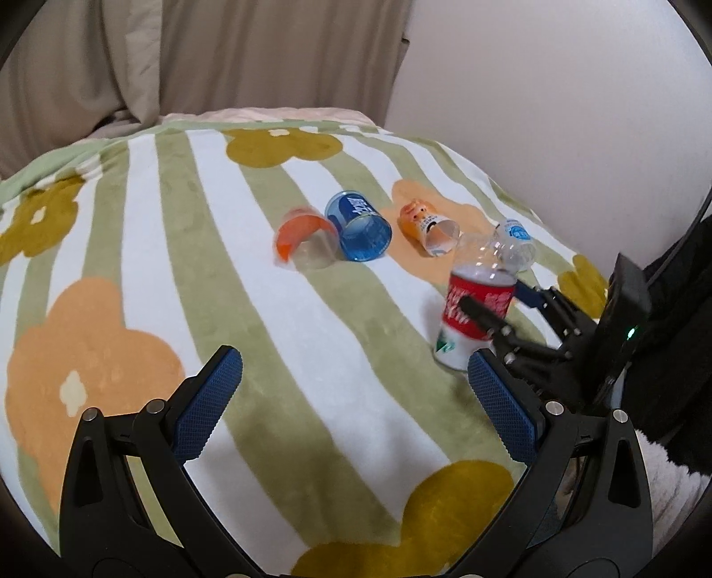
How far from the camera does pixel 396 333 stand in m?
0.274

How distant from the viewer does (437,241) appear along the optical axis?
37.0 cm

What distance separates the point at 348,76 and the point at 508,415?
3.781 ft

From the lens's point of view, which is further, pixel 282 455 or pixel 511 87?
pixel 511 87

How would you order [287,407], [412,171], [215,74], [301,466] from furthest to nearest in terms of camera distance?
[215,74]
[412,171]
[287,407]
[301,466]

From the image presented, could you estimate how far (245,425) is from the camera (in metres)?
0.179

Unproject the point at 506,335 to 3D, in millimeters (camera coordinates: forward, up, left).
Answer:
(187, -43, -114)

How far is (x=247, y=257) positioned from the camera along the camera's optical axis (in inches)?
12.08

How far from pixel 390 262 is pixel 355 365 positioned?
0.151m

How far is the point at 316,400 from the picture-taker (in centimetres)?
20.9

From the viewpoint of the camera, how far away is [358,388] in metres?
0.225

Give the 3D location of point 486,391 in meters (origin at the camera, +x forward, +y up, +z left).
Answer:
(0.093, -0.044, -0.050)

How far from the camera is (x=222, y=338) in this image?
0.229m

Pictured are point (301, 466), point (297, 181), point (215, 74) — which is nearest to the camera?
point (301, 466)

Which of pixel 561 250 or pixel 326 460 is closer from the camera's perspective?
pixel 326 460

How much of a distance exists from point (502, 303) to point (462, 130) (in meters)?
0.825

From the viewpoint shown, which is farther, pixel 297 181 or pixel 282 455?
pixel 297 181

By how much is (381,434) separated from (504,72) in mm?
954

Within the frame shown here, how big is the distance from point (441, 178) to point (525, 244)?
0.840ft

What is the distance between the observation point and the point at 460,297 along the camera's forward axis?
0.732 feet

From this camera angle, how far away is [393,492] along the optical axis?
0.532 feet

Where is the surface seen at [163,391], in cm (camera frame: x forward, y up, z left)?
(17.5, -9.4, 16.4)

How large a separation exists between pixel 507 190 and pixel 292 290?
0.770m
